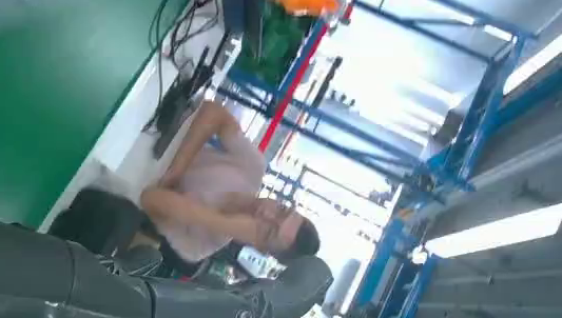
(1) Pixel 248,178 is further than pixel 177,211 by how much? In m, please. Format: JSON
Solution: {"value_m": 0.22}
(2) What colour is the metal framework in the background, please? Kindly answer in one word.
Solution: Blue
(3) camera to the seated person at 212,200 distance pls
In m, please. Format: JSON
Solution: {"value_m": 1.52}
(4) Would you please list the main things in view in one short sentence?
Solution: In view are a person, a green surface, dark cables, a metal frame, bright ceiling lights and part of a dark robotic device.
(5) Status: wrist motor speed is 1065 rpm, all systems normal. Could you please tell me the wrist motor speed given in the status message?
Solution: 1065 rpm
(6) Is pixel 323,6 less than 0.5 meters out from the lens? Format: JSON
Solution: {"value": false}
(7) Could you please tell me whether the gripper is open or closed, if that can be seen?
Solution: I can't tell from this photo whether the gripper is open or closed.
